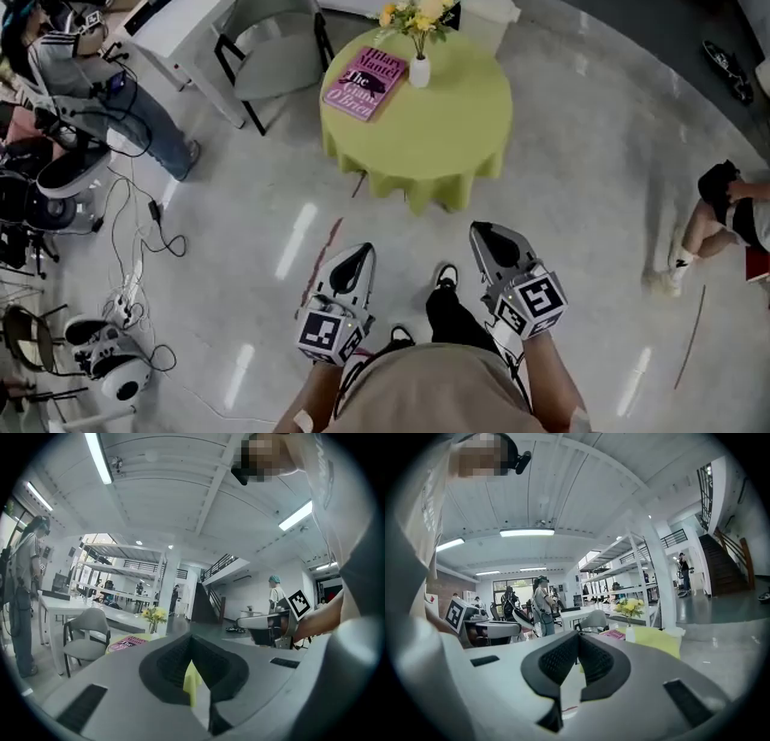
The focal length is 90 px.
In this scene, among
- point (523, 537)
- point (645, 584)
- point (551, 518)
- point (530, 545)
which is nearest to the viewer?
point (645, 584)

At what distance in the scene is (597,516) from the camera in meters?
1.962

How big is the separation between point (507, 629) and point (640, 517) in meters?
2.227

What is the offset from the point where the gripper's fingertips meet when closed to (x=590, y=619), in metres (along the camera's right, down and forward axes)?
(0.210, 0.532, 1.340)

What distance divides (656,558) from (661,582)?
391 mm

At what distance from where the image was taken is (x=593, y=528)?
2.441 metres

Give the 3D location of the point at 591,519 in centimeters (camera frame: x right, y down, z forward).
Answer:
(34.6, -169.1, 203.6)

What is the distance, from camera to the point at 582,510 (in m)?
1.711

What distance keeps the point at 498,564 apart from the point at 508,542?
1514 millimetres

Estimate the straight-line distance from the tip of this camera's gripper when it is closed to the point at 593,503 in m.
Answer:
2.324

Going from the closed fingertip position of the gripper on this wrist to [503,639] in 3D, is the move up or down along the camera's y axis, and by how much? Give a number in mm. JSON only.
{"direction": "down", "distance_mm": 78}

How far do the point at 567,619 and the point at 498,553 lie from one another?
3.348 m

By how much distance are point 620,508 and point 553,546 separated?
244.6cm

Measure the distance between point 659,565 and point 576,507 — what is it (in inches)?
77.62

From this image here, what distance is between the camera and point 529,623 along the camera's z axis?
3.566 feet

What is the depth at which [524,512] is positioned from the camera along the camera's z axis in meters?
1.422

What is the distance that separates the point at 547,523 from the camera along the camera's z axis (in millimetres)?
1924

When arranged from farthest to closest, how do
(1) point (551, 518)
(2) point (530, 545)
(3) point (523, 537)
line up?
(2) point (530, 545) → (3) point (523, 537) → (1) point (551, 518)

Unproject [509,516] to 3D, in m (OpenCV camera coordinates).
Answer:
(-1.473, -1.462, 1.397)

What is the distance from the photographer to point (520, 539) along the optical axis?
7.368 feet

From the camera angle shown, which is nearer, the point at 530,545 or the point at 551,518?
the point at 551,518

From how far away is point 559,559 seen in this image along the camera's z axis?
417.0 centimetres

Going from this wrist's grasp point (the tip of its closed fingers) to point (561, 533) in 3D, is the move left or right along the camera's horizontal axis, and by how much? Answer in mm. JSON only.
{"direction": "left", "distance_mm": 443}

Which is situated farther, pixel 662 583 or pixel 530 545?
pixel 530 545

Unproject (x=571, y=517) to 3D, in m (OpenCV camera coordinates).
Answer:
(-0.156, -1.627, 1.898)

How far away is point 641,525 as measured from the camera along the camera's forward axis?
1315 millimetres

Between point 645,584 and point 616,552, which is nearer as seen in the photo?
point 645,584
